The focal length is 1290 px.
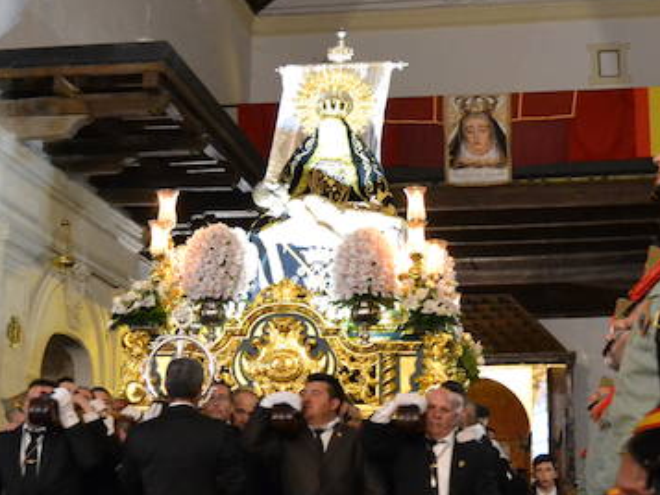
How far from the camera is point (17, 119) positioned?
41.3ft

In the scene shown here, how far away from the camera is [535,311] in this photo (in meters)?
21.3

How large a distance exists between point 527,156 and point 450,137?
38.7 inches

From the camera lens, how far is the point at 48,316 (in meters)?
13.7

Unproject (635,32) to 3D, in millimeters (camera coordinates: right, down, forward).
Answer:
(5219, -3682, 22006)

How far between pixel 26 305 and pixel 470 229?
21.2 feet

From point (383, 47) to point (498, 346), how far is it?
568 centimetres

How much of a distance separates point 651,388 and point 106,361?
13080 millimetres

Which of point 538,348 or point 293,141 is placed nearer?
point 293,141

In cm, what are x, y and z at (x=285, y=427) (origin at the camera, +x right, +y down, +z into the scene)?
(-20, 84, 601)

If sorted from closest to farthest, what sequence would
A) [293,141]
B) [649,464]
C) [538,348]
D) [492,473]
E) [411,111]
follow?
[649,464] → [492,473] → [293,141] → [411,111] → [538,348]

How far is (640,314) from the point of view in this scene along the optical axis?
2.93m

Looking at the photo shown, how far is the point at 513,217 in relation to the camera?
16473mm

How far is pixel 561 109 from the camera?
1594cm

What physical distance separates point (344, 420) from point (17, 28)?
806 centimetres

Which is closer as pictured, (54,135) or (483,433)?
(483,433)

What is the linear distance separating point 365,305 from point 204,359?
123cm

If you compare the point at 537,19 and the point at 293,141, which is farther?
the point at 537,19

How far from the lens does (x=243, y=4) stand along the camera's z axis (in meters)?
22.4

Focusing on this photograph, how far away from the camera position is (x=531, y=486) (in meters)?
8.93

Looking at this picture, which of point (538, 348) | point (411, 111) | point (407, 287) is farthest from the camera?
point (538, 348)

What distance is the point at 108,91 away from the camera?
12.3 m

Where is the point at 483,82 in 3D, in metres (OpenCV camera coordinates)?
(2.63, -2.83, 22.08)
